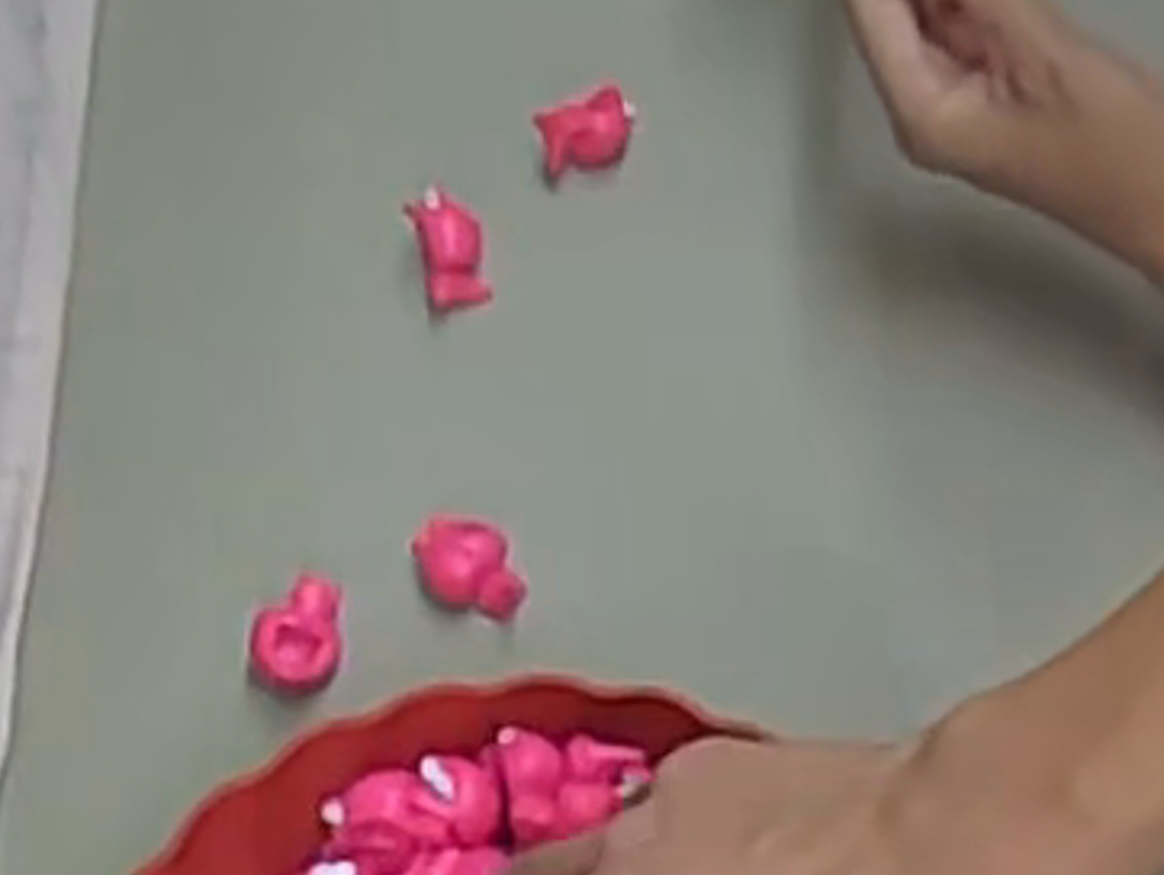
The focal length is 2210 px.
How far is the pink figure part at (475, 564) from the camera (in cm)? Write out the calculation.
Endpoints: (415, 580), (525, 581)
Physical size ≈ 3.3 cm
Size in the image = √((525 - 415)² + (581 - 580)²) = 110 px
Distance = focal length · physical size / size in the image = 2210 · 3.3 / 110 = 66.3 cm
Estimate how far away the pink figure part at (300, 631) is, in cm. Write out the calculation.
Endpoints: (304, 576), (304, 701)
Physical size ≈ 3.7 cm
Size in the image = 701 - 576 = 125 px
Distance = focal length · physical size / size in the image = 2210 · 3.7 / 125 = 65.4 cm
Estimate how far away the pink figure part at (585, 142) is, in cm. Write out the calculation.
Endpoints: (536, 146), (635, 122)
Physical size ≈ 3.3 cm
Size in the image = √((635 - 536)² + (146 - 122)²) = 102 px
Distance = focal length · physical size / size in the image = 2210 · 3.3 / 102 = 71.5 cm
